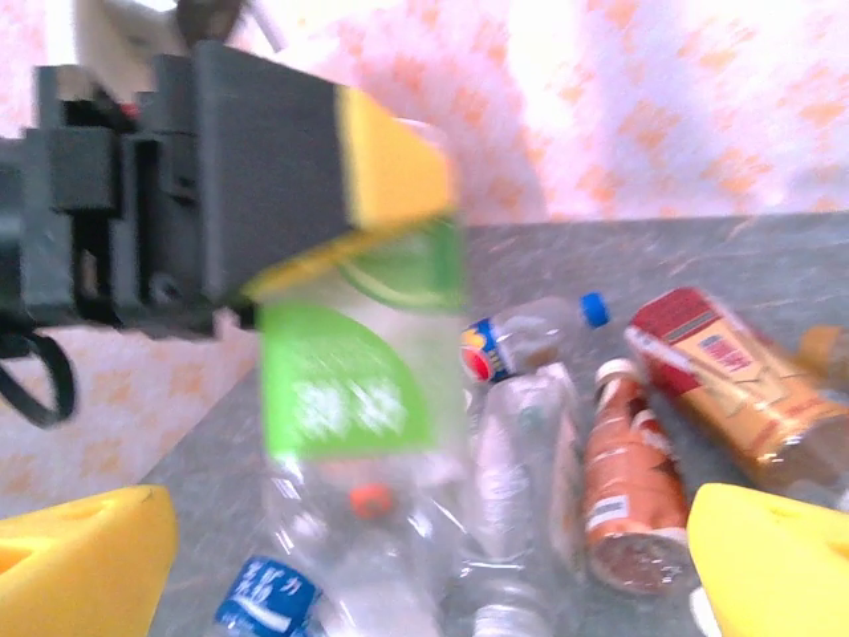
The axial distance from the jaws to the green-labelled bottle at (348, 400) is 0.039 m.
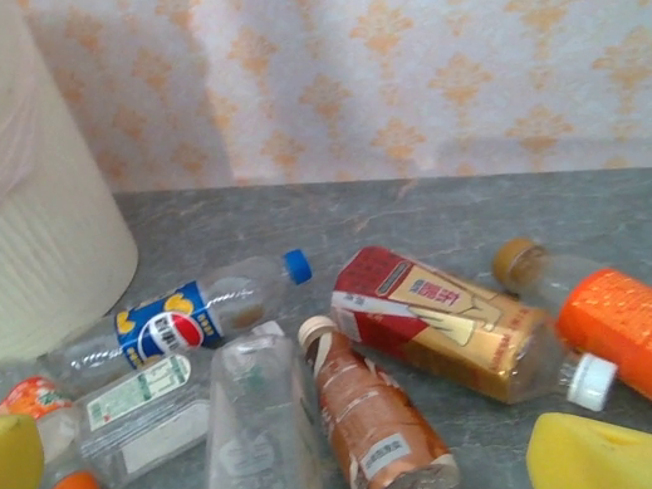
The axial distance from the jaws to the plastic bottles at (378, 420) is 0.138 m.
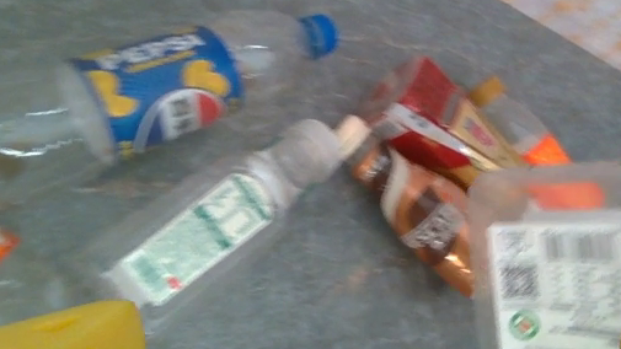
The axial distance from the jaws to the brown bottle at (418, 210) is 0.210 m.
